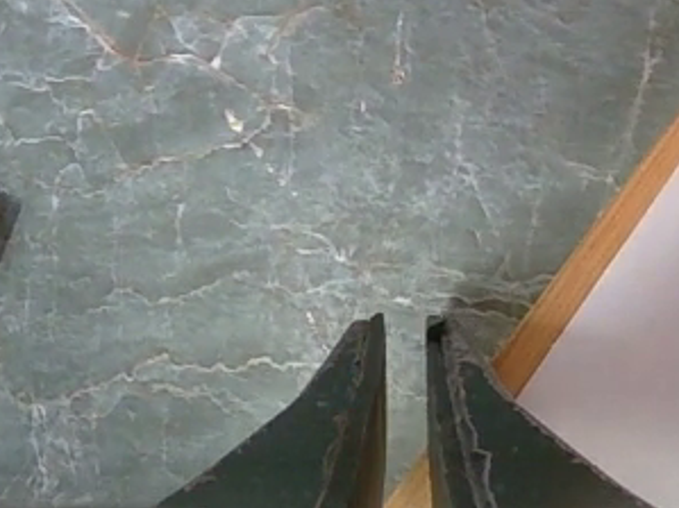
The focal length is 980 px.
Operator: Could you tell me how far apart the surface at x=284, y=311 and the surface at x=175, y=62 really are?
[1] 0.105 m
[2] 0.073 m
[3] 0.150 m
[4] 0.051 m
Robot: [4] 0.051 m
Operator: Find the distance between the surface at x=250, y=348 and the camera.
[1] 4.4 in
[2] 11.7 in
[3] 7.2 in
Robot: [3] 7.2 in
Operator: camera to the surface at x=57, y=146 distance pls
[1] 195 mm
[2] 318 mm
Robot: [1] 195 mm
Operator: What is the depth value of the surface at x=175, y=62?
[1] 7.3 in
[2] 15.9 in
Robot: [1] 7.3 in
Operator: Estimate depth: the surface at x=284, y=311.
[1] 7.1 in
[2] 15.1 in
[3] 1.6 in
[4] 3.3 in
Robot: [1] 7.1 in
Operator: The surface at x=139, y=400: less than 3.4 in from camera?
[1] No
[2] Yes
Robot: [1] No
